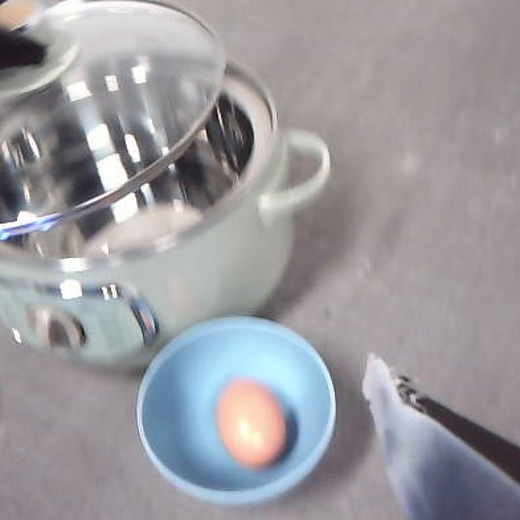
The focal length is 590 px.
### How should the jaws travel relative to themselves to get to the plate seen at [179, 414]? Report lengths in millimeters.
Left by 6 mm, then down by 159 mm, then forward by 220 mm

### how much do we translate the arm in the plane at right angles to the fingers to target the egg seen at [249, 422]
Report lengths in millimeters.
Right by 38 mm, then down by 147 mm

### What lateral offset do the fingertips have to make up to be aligned with the steamer seen at [154, 261]? Report lengths in millimeters.
Left by 20 mm

### How far does the arm still need to advance before the fingertips are even with the egg seen at [249, 422]? Report lengths in millimeters.
194 mm

### After a 100 mm push forward along its pointing axis, is the end effector still shy of the steamer seen at [154, 261]? Reply YES or NO.
YES

